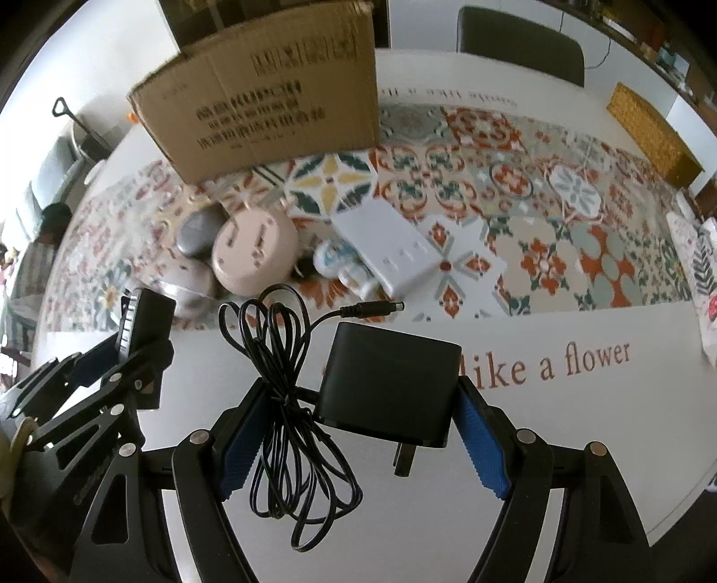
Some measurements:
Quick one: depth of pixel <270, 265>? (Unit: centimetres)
17.6 centimetres

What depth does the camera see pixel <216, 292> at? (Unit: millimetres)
195 millimetres

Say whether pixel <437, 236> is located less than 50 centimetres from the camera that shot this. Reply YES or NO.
YES

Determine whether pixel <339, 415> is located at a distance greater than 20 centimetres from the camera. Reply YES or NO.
NO

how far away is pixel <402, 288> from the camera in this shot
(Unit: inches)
7.0 inches

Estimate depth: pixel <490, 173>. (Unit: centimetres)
23.0 centimetres

